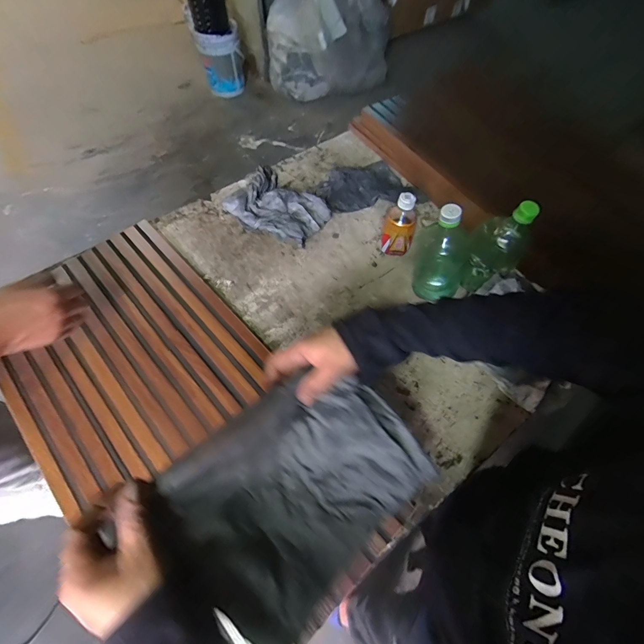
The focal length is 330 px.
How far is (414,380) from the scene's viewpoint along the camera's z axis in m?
0.578

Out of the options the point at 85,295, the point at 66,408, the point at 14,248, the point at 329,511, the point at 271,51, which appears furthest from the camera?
the point at 271,51

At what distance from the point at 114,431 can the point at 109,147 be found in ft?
7.335

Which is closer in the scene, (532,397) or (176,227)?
(532,397)

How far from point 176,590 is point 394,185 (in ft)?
2.654

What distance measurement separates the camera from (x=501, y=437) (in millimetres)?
538

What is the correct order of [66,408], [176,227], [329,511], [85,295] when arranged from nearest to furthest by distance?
[329,511], [66,408], [85,295], [176,227]

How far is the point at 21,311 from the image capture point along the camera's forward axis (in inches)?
17.67

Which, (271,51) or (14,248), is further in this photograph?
(271,51)

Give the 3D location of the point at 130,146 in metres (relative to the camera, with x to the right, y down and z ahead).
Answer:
(-1.197, -1.097, 2.048)

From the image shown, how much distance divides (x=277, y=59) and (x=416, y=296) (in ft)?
7.402

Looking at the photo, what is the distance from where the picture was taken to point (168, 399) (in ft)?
1.774

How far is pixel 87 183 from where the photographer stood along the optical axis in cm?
200.9

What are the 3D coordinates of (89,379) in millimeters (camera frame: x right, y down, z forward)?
(-396, 99, 560)

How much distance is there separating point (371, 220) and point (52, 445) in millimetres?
716

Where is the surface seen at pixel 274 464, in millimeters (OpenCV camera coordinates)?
(-51, 152, 351)

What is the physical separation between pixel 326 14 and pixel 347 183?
1700 mm

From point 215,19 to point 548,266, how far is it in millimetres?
2393

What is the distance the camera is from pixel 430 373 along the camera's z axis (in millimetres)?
583

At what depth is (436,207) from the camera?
0.770m

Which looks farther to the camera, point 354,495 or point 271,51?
point 271,51

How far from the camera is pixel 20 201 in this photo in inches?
77.46

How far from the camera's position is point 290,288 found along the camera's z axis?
659 mm
